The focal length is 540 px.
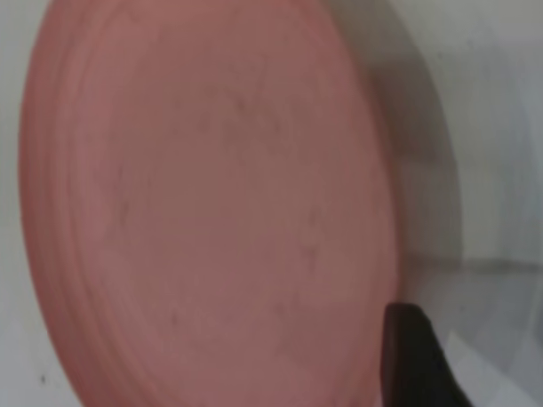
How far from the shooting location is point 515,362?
0.129 m

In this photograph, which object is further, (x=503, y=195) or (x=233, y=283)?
(x=233, y=283)

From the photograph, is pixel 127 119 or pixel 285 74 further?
pixel 127 119

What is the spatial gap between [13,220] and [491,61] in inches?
10.87

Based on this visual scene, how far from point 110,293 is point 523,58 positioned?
19.3 centimetres

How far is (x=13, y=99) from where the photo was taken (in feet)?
0.955

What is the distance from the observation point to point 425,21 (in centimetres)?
13.4

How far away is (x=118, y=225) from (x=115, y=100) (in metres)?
0.053

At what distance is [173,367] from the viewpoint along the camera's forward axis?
22.2 cm

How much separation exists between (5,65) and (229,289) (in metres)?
0.191

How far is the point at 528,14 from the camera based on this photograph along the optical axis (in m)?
0.119

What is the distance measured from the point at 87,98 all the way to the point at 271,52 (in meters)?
0.107

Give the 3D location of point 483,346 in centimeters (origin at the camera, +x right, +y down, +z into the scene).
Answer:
(5.2, 3.5, 13.4)

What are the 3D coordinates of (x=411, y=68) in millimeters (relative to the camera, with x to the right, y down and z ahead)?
(36, -34, 139)

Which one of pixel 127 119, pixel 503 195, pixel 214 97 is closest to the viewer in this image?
pixel 503 195

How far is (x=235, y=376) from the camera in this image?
0.651ft

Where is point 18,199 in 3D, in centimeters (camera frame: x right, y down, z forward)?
(-14.2, -0.2, 30.5)

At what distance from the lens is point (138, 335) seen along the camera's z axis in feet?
0.772

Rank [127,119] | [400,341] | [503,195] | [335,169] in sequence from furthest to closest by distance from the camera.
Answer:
[127,119], [335,169], [503,195], [400,341]

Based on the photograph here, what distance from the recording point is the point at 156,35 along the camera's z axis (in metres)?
0.205

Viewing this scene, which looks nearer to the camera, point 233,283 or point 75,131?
point 233,283

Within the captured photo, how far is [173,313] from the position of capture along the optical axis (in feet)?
0.715

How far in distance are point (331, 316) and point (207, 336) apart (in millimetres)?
60
